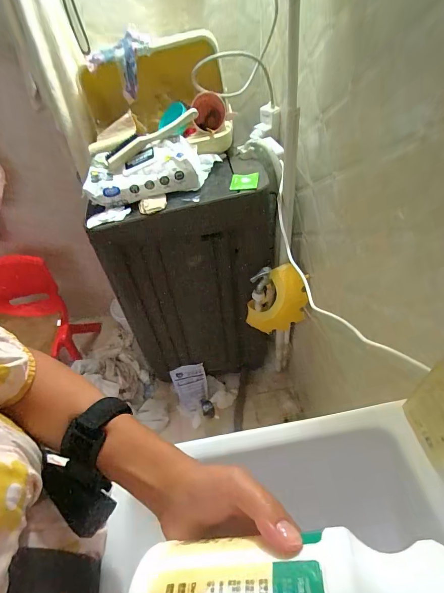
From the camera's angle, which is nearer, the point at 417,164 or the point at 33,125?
the point at 417,164

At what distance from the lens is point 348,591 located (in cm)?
15.6

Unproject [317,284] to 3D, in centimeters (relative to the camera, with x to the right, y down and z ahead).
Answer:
(25.6, -3.2, 84.9)

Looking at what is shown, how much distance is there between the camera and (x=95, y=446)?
26.7 centimetres

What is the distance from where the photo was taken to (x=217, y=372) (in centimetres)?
132.7

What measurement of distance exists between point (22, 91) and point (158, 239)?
1.855 feet

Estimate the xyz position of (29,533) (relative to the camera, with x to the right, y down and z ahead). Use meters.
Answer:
(-0.160, 0.196, 0.263)

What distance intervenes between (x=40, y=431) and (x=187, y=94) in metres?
0.953

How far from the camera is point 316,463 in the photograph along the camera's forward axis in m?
0.378

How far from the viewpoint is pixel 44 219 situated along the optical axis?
46.51 inches

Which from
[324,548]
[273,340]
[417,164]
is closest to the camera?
[324,548]

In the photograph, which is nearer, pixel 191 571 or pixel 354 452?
pixel 191 571

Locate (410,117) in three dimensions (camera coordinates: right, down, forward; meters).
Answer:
(0.252, -0.239, 0.423)

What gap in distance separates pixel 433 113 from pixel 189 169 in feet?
1.628

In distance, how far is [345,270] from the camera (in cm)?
66.4

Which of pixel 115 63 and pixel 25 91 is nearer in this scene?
pixel 115 63

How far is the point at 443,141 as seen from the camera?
1.219ft

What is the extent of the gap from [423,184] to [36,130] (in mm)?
1053

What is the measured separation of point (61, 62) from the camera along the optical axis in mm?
846

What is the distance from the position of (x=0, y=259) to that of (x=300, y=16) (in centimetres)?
122.1

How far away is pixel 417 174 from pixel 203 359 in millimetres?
1020

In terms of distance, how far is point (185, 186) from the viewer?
774 mm

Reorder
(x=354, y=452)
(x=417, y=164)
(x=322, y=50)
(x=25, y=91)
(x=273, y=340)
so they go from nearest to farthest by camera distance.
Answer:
(x=354, y=452), (x=417, y=164), (x=322, y=50), (x=25, y=91), (x=273, y=340)
